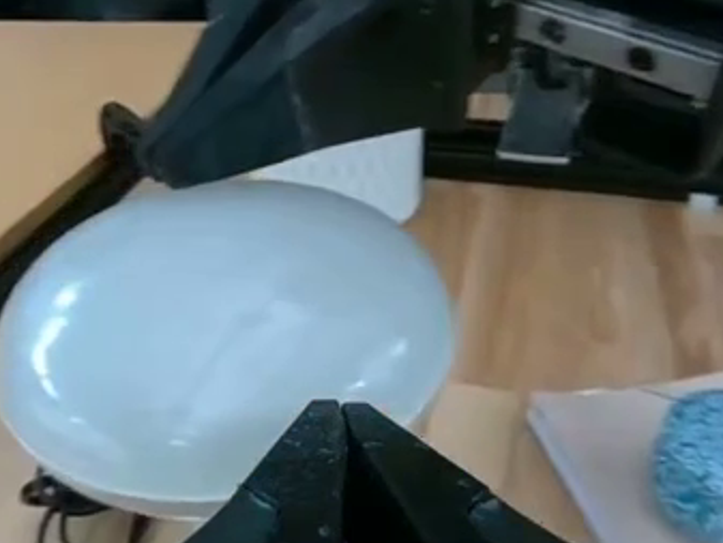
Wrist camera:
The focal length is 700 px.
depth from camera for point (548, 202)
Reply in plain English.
In this image, the depth of point (548, 202) is roughly 53 cm.
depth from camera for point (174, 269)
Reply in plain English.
In this image, the depth of point (174, 269) is roughly 15 cm.
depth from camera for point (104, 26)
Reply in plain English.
In this image, the depth of point (104, 26) is roughly 99 cm.
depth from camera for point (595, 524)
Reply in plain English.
In this image, the depth of point (595, 524) is roughly 29 cm.
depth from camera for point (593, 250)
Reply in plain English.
In this image, the depth of point (593, 250) is roughly 48 cm.
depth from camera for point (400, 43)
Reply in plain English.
In this image, the depth of point (400, 43) is roughly 16 cm.
